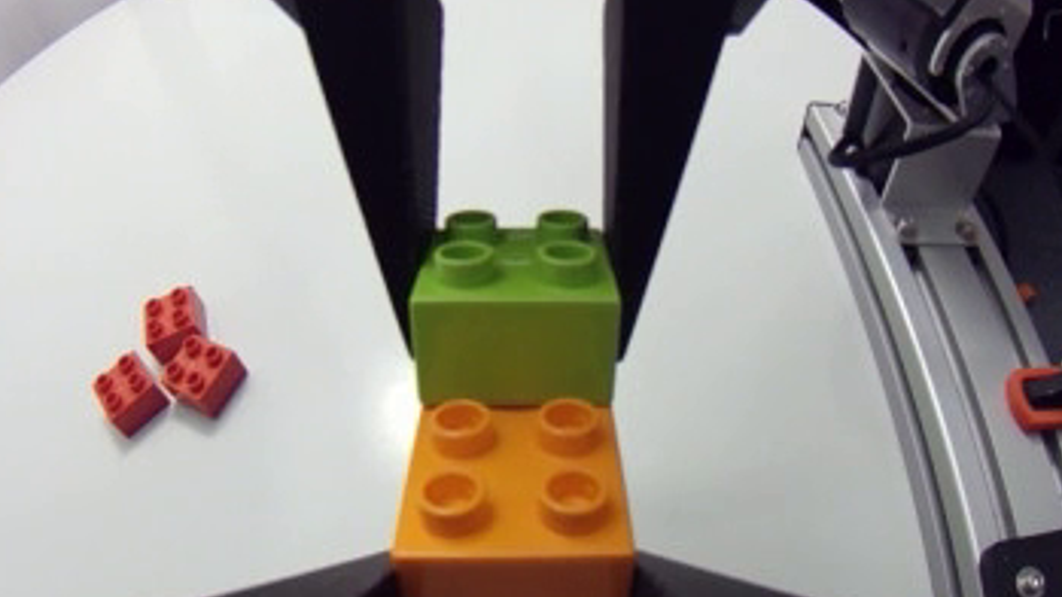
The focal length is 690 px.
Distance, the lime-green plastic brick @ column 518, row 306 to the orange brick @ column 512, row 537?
Straight-line distance, the lime-green plastic brick @ column 518, row 306 to the orange brick @ column 512, row 537: 3.3 cm.
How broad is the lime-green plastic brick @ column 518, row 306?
For the lime-green plastic brick @ column 518, row 306, the width is 3.0 cm.
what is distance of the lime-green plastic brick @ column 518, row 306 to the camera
The camera is separated from the lime-green plastic brick @ column 518, row 306 by 10.1 cm.
